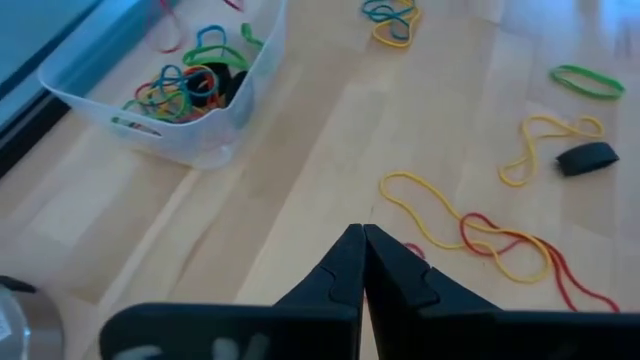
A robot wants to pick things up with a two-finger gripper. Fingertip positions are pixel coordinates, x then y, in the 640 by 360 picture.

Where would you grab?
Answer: [[568, 142], [596, 181]]

